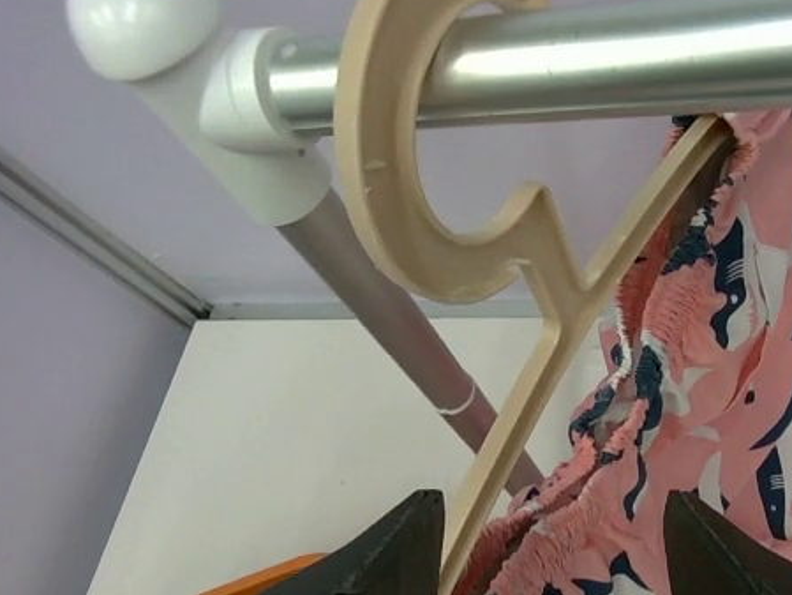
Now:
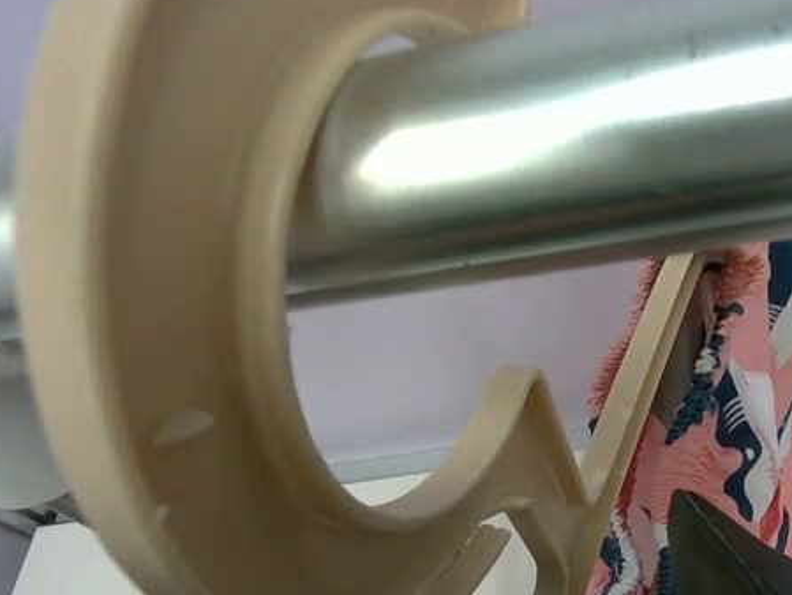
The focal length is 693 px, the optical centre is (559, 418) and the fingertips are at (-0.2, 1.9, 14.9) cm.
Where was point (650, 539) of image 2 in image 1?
[638, 340]
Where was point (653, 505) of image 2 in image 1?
[643, 318]
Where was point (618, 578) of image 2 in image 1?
[616, 369]
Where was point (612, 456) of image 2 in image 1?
[606, 265]
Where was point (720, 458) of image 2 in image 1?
[709, 297]
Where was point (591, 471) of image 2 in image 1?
[592, 271]
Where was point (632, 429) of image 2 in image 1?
[626, 251]
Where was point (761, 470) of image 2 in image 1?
[742, 313]
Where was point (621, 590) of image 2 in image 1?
[616, 376]
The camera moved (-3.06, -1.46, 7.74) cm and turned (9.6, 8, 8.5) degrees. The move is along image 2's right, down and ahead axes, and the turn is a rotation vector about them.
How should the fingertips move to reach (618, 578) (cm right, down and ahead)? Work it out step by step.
In image 1: (616, 369)
Lens distortion: small
Corrected for the turn = (616, 369) rotated by (-9.6, -8, -8.5) degrees = (520, 484)
Shift in x = 520 − 618 = -98 px
Pixels from centre = 520 − 559 = -39 px
Depth = (focal length × move right − pixels from centre × move ahead) / shift = (693 × (-3.06) − (-39) × 7.74) / (-98) = (-2120.58 − (-301.86)) / (-98) = -1818.72 / (-98) = 18.6 cm
Right of the camera = (x − centre x) × depth / focal length = (618 − 559) × 18.6 / 693 = 1.6 cm
Down from the camera = (y − centre y) × depth / focal length = (578 − 418) × 18.6 / 693 = 4.3 cm
Offset = (right, down, depth) − fingertips = (1.6, 4.3, 18.6) − (-0.2, 1.9, 14.9) = (1.8, 2.4, 3.7) cm
Would closing now pinch that exact spot? no
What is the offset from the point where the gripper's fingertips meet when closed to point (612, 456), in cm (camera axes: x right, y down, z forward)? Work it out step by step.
In image 1: (606, 265)
Lens distortion: small
Corrected for the turn = (606, 265) rotated by (-9.6, -8, -8.5) degrees = (495, 385)
Shift in x = 495 − 612 = -117 px
Pixels from centre = 495 − 559 = -64 px
Depth = (focal length × move right − pixels from centre × move ahead) / shift = (693 × (-3.06) − (-64) × 7.74) / (-117) = (-2120.58 − (-495.36)) / (-117) = -1625.22 / (-117) = 13.9 cm
Right of the camera = (x − centre x) × depth / focal length = (612 − 559) × 13.9 / 693 = 1.1 cm
Down from the camera = (y − centre y) × depth / focal length = (456 − 418) × 13.9 / 693 = 0.8 cm
Offset = (right, down, depth) − fingertips = (1.1, 0.8, 13.9) − (-0.2, 1.9, 14.9) = (1.3, -1.1, -1.0) cm
Would closing now pinch that exact spot? maybe
